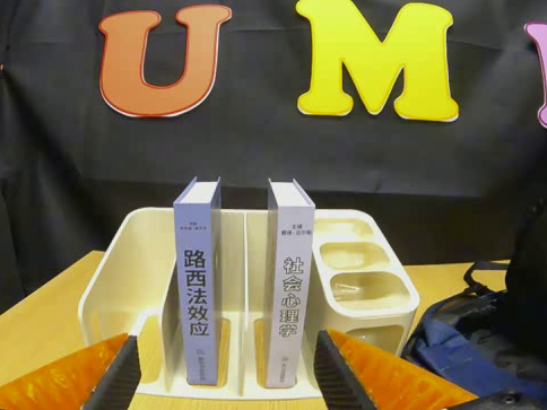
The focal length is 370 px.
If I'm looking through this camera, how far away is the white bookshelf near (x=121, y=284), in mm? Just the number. 395
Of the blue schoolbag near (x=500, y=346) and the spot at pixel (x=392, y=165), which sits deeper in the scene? spot at pixel (x=392, y=165)
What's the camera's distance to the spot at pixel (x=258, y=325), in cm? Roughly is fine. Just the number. 48
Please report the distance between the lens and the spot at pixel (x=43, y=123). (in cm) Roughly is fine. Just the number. 65
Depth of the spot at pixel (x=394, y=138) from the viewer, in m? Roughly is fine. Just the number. 0.67
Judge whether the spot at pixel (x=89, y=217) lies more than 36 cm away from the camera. Yes.
